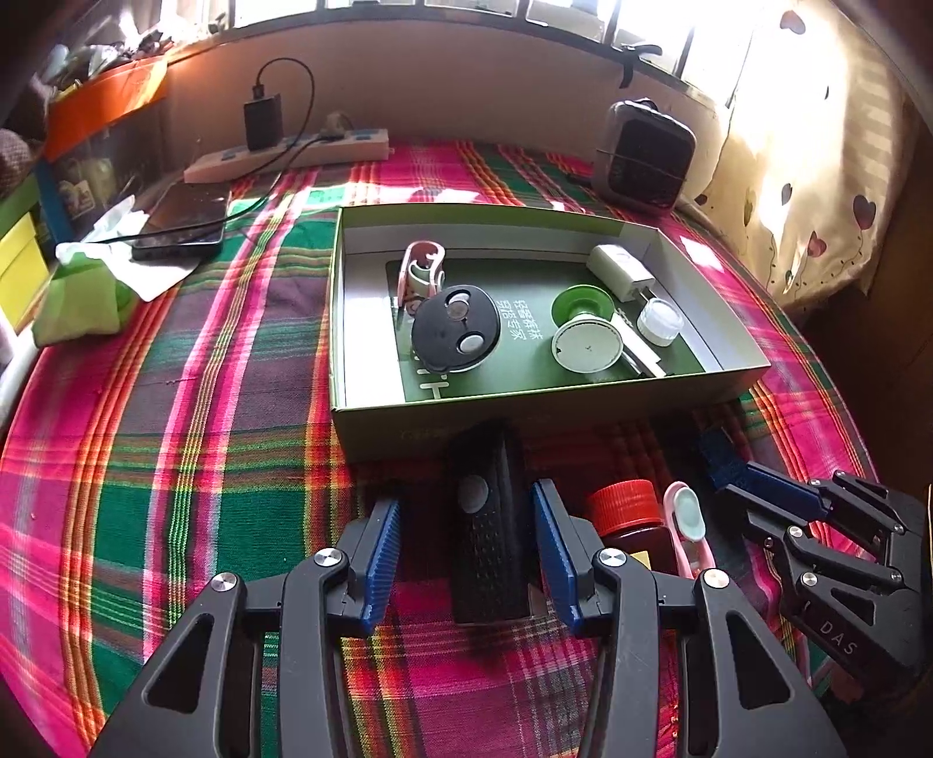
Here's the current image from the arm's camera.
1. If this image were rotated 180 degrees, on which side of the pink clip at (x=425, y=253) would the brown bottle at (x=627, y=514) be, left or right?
left
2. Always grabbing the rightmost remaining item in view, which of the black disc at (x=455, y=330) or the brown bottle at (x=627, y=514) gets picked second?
the black disc
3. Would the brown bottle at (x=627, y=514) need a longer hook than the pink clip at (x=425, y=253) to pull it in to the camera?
no
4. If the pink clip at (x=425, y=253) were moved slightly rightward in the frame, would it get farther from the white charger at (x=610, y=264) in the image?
no
